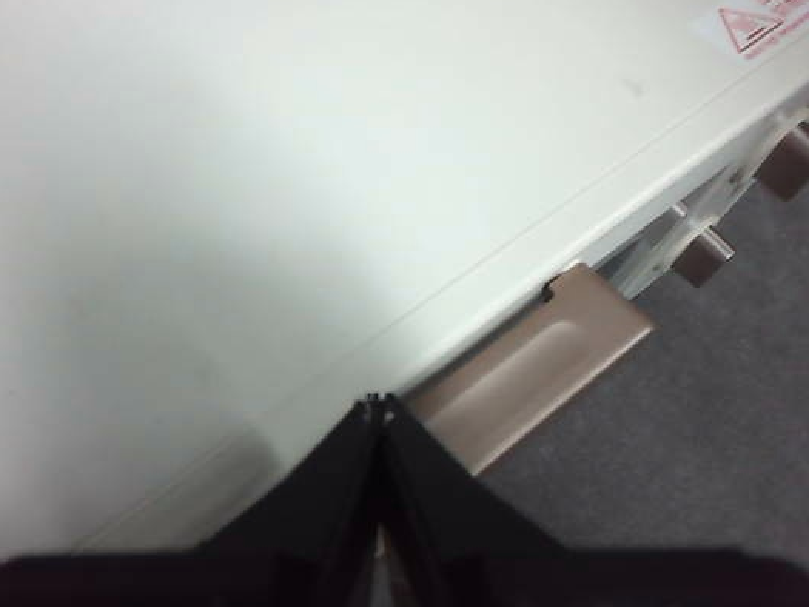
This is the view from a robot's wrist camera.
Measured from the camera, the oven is 186 mm away.
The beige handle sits 58 mm from the gripper's fingertips.
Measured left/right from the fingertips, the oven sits 40 mm to the left.
